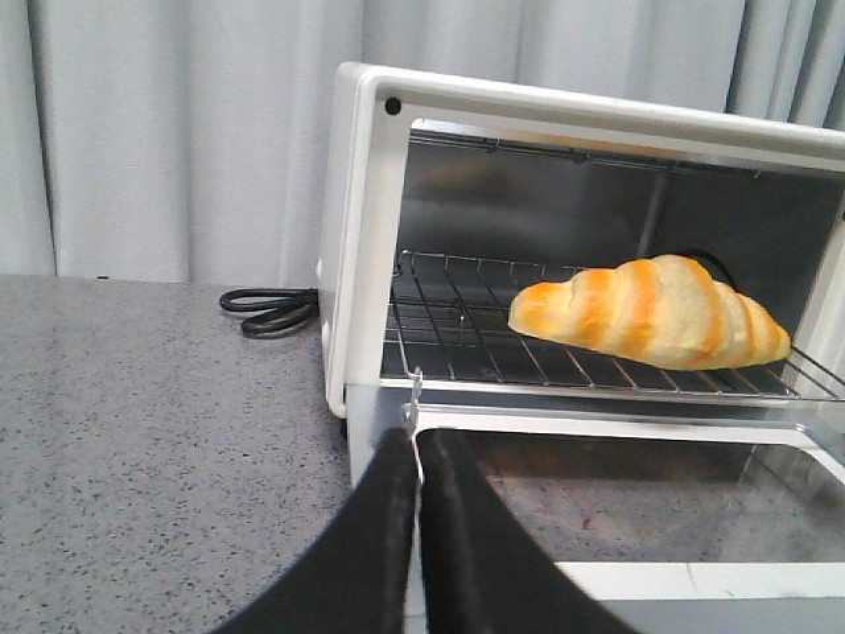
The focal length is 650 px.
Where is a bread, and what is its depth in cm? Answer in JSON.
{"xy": [650, 313], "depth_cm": 33.2}
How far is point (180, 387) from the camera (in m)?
0.408
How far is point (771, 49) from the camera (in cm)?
64.9
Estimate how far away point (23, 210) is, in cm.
53.2
